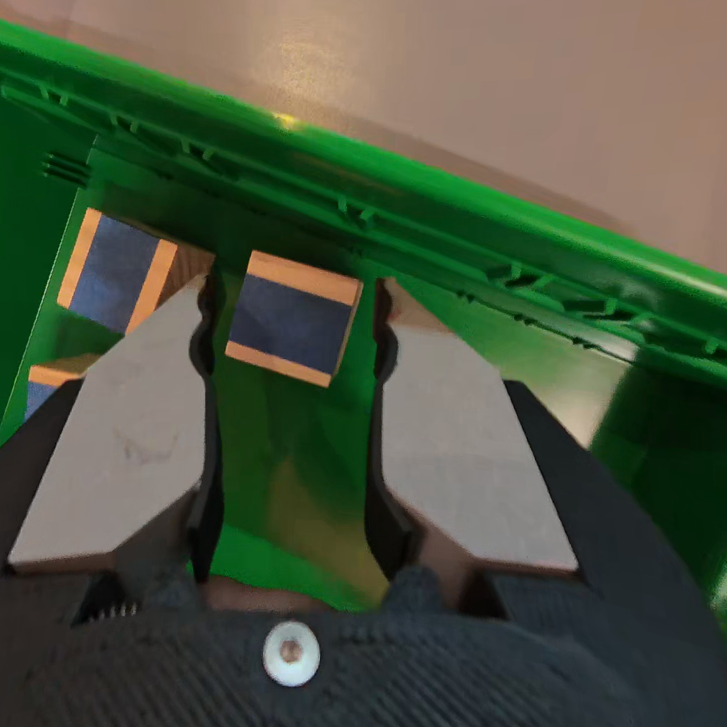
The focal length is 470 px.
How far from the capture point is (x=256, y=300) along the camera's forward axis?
15.3cm

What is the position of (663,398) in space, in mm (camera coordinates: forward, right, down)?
(201, 111, 11)

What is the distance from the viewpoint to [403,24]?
0.597ft

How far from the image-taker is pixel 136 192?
7.53 inches

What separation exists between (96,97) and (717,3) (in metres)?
0.216

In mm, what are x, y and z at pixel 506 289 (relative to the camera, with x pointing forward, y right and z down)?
(151, 42, -24)

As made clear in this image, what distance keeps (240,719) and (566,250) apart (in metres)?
0.094

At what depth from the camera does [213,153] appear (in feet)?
0.389

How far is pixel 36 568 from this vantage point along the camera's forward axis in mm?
58

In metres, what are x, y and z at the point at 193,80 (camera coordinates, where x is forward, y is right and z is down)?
(0.187, -0.075, -0.125)

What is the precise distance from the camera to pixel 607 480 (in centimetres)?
8.1

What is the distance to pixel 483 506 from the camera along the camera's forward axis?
7.5cm

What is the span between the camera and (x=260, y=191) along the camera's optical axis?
0.479 feet

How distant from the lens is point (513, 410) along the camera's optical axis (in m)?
0.092
